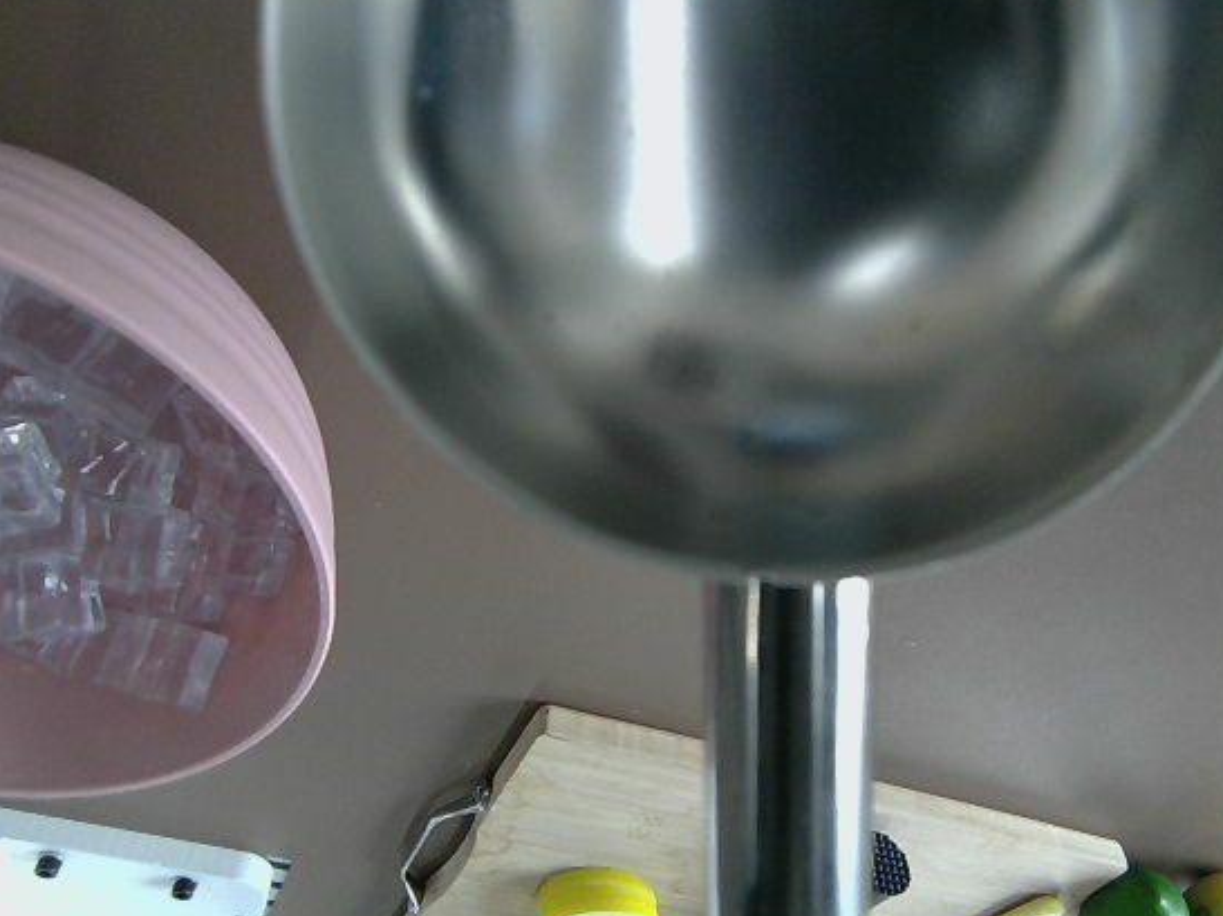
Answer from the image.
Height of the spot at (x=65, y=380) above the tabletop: 0.04 meters.
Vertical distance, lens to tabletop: 0.28 meters.
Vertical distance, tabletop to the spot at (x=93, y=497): 0.05 meters.
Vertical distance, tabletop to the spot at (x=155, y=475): 0.04 meters.
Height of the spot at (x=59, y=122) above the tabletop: 0.00 meters.
